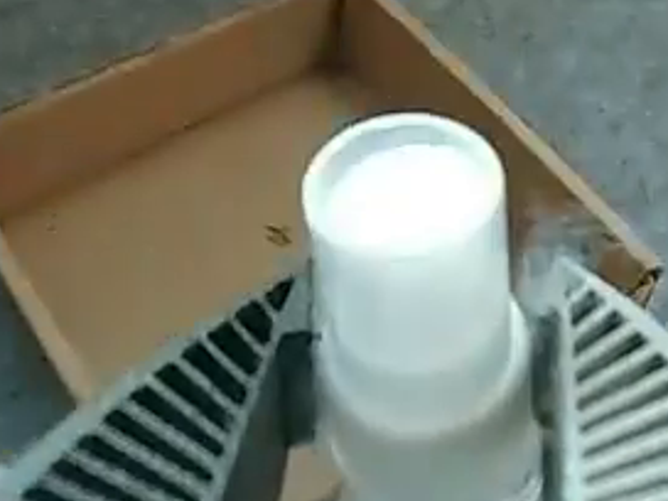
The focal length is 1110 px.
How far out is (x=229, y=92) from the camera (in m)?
0.39

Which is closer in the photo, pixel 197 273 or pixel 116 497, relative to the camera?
pixel 116 497

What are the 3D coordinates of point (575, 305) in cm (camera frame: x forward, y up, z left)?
(11.3, -0.6, -2.5)

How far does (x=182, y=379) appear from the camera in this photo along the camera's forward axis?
11.3cm

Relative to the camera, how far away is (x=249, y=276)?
364mm

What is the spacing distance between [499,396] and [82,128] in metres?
0.26

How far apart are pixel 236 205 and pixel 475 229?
275mm

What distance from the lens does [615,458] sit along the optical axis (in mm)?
96

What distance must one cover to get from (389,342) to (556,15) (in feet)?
1.19

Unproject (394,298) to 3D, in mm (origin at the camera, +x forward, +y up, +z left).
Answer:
(113, -5, -6)

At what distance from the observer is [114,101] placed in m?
0.36

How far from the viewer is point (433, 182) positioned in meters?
0.11

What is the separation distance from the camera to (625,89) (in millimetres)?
427

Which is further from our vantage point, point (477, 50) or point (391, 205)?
point (477, 50)

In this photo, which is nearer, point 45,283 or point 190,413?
point 190,413

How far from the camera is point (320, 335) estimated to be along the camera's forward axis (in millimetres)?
124

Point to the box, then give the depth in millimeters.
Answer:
(158,222), 375 millimeters
